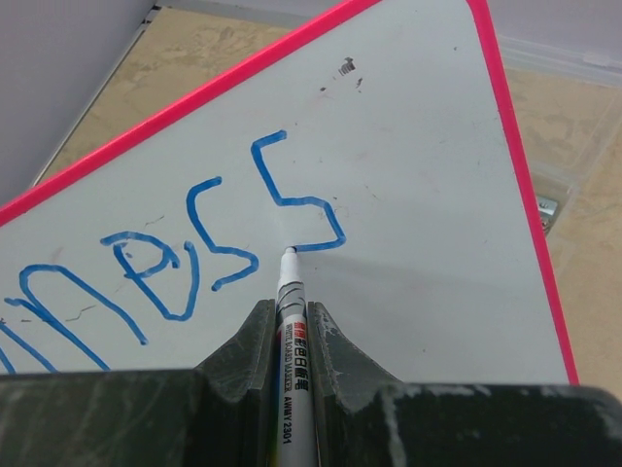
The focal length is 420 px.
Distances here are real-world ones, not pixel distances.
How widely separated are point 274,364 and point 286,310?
1.64 inches

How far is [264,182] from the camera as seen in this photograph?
0.541ft

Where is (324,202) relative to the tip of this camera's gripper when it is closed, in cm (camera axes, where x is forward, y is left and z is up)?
(2.4, -1.1, 4.1)

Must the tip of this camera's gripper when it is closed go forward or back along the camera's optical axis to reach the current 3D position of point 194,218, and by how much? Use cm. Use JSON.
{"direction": "forward", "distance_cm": 2.1}

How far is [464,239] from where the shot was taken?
0.610 ft

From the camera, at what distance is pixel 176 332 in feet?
0.635

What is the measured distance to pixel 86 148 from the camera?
1.900 ft

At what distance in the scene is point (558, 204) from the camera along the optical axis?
0.350 m

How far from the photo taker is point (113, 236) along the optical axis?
0.553ft

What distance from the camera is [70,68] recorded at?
62.2 cm

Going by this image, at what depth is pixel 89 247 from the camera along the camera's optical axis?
0.555 feet

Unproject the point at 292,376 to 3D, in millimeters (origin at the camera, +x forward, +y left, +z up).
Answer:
(81, 4, -27)

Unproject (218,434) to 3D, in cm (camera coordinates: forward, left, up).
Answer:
(3.5, 0.8, -1.7)

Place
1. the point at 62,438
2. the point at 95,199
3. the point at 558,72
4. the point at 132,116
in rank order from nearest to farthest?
1. the point at 62,438
2. the point at 95,199
3. the point at 558,72
4. the point at 132,116

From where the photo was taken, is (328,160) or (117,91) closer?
(328,160)

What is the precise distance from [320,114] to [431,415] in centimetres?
13.5

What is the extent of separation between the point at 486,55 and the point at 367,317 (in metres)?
0.120

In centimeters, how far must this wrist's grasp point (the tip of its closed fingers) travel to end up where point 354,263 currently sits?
4.8

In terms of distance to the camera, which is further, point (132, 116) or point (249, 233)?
point (132, 116)

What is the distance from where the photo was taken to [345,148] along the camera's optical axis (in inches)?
6.37

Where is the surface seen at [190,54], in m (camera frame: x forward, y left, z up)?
(0.581, 0.167, 0.247)

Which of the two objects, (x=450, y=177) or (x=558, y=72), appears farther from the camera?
(x=558, y=72)

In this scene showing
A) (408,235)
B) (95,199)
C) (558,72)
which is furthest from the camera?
(558,72)

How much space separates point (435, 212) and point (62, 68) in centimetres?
65.0

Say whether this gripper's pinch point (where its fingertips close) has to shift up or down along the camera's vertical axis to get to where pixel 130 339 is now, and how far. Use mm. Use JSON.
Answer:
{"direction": "down", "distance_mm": 21}

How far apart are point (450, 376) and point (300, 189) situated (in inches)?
5.31
